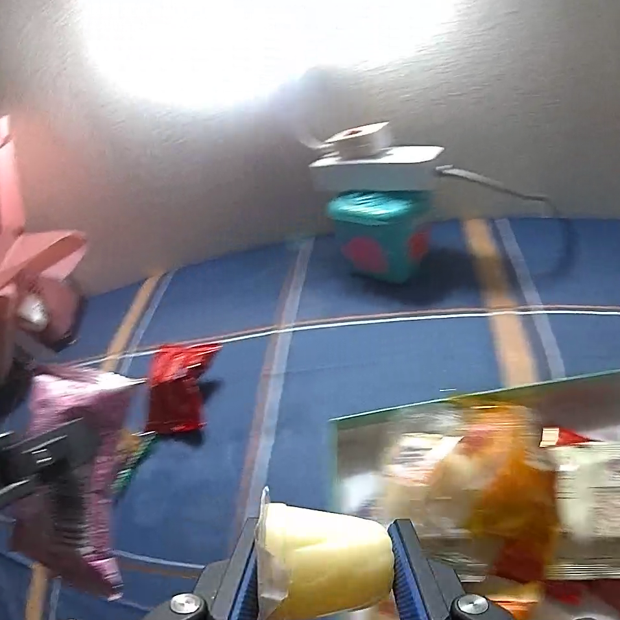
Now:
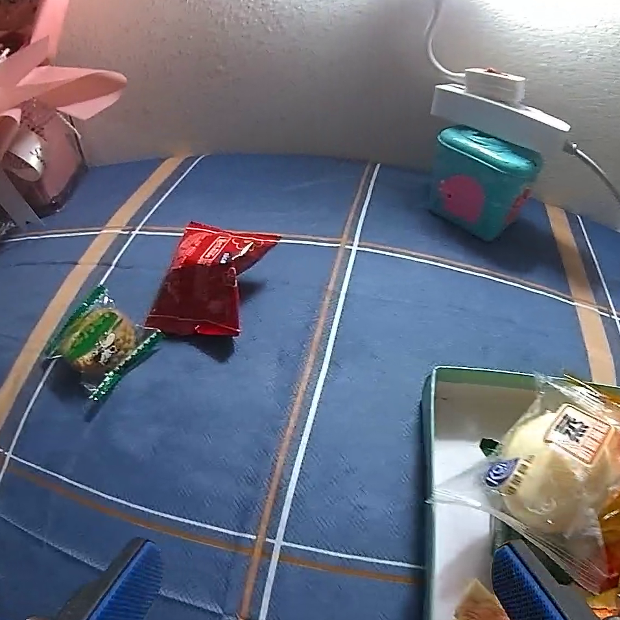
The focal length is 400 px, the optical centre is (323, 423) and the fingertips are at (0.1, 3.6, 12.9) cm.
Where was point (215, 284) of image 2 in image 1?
[183, 392]
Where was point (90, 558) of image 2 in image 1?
[138, 604]
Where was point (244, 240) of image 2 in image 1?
[197, 352]
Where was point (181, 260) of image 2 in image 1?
[155, 379]
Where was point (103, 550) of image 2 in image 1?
[145, 597]
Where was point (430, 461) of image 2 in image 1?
[333, 497]
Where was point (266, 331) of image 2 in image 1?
[225, 418]
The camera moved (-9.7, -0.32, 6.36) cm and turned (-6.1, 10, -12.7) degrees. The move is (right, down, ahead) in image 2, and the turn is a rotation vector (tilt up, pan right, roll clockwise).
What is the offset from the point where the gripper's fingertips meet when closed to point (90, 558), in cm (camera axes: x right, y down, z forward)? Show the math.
In image 1: (138, 604)
Lens distortion: too large to triangulate
Depth ≈ 19.1 cm
Right of the camera ≈ -13.3 cm
Down from the camera ≈ 7.7 cm
From the fingertips = (right, down, depth) - fingertips = (-13.3, 7.7, 19.1) - (0.1, 3.6, 12.9) = (-13.4, 4.1, 6.2) cm
Between the fingers? no
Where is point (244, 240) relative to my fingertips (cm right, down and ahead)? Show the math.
In image 1: (197, 352)
Lens distortion: significant, but it mostly cancels in the depth
Corrected for the turn = (197, 352) rotated by (6.1, -10, 12.7) degrees = (137, 263)
Parallax in x = 137 - 244 = -107 px
Pixels from centre = 137 - 323 = -186 px
Depth = (focal length · move right - pixels from centre · move ahead) / parallax = (400 · (-9.7) - (-186) · 6.36) / (-107) = (-3880 - (-1182.96)) / (-107) = -2697.04 / (-107) = 25.2 cm
Right of the camera ≈ -5.5 cm
Down from the camera ≈ -12.6 cm
From the fingertips = (right, down, depth) - fingertips = (-5.5, -12.6, 25.2) - (0.1, 3.6, 12.9) = (-5.6, -16.2, 12.3) cm
Between the fingers? no
